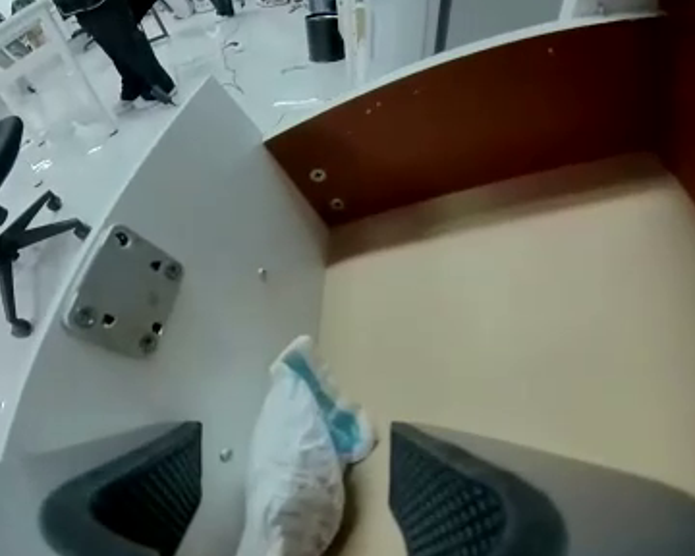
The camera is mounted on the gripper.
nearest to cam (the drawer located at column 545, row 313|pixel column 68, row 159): the drawer located at column 545, row 313
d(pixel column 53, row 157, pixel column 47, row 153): 0.146 meters
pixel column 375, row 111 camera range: 0.167 meters
